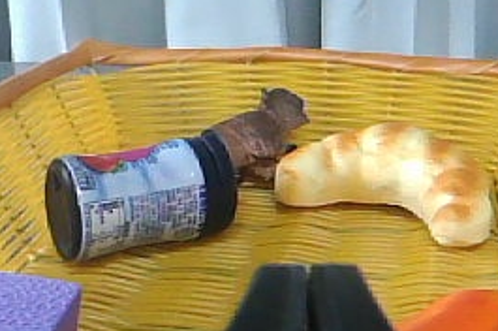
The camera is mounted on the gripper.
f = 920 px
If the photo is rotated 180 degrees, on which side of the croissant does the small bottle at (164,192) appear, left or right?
Right.

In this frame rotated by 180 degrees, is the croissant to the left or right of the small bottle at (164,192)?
Left.

